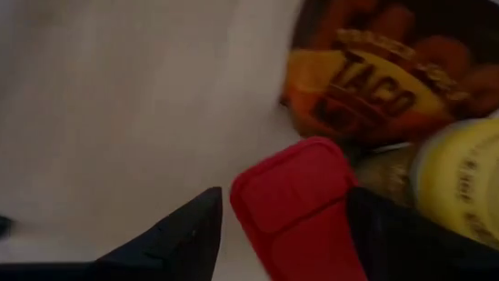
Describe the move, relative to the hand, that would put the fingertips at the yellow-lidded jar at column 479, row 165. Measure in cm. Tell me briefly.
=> That's 5.4 cm right, 2.2 cm up and 1.8 cm back.
